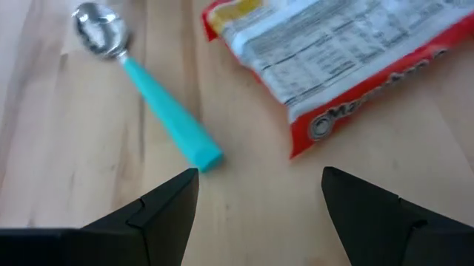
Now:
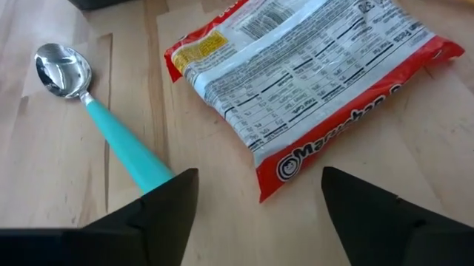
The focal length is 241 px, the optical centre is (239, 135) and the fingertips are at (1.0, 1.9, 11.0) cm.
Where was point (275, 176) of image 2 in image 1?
[307, 135]
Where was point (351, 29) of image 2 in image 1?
out of view
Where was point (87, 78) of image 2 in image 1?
[123, 37]
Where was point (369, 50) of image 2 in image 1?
[416, 13]
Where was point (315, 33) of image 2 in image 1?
out of view
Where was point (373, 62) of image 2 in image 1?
[419, 25]
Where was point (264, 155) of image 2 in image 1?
[297, 113]
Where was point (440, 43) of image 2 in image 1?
out of view
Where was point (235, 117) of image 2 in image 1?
[272, 75]
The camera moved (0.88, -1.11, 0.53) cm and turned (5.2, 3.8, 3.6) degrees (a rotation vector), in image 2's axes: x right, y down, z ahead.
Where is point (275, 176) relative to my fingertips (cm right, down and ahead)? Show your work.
In image 1: (307, 135)
Lens distortion: small
Without the rotation = (307, 135) rotated by (-5.2, -3.8, -3.6) degrees = (291, 153)
Shift in y = 153 − 176 = -23 px
Pixels from centre = 153 − 135 = 18 px
Depth = (focal length × move down − pixels from centre × move ahead) / shift = (241 × (-1.11) − 18 × 0.53) / (-23) = (-267.51 − 9.54) / (-23) = -277.05 / (-23) = 12.0 cm
Right of the camera = (x − centre x) × depth / focal length = (275 − 239) × 12.0 / 241 = 1.8 cm
Down from the camera = (y − centre y) × depth / focal length = (176 − 135) × 12.0 / 241 = 2.0 cm
Offset = (right, down, depth) − fingertips = (1.8, 2.0, 12.0) − (1.0, 1.9, 11.0) = (0.8, 0.1, 1.0) cm
Between the fingers? maybe
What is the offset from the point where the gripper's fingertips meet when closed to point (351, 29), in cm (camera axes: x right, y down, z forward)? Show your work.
In image 1: out of view, so can't triangulate
Depth by eye ≈ 12.9 cm
Right of the camera = (x − centre x) × depth / focal length = (351 − 239) × 12.9 / 241 = 6.0 cm
Down from the camera = (y − centre y) × depth / focal length = (29 − 135) × 12.9 / 241 = -5.7 cm
Offset = (right, down, depth) − fingertips = (6.0, -5.7, 12.9) − (1.0, 1.9, 11.0) = (5.0, -7.6, 1.9) cm
Between the fingers? no
